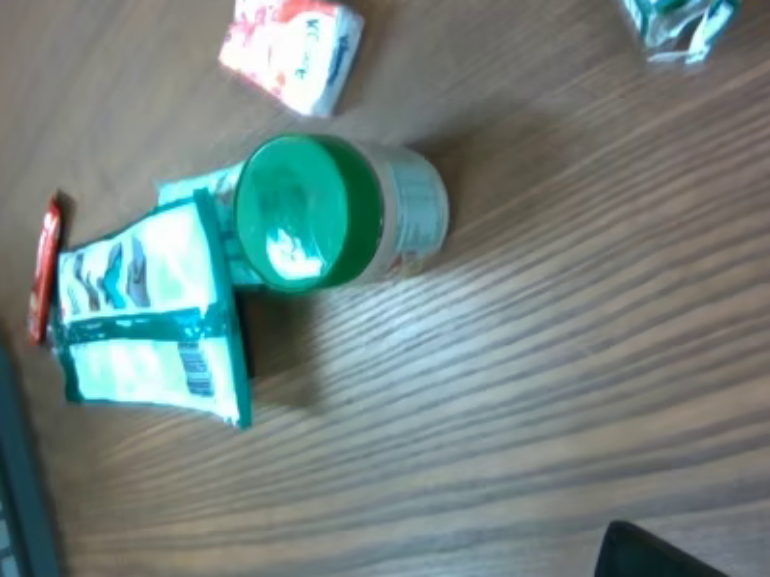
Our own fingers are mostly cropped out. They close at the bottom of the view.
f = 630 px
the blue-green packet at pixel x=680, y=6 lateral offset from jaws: Right by 12.7 centimeters.
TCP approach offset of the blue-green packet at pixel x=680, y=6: 16.0 centimeters.
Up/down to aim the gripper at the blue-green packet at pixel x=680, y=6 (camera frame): Up.
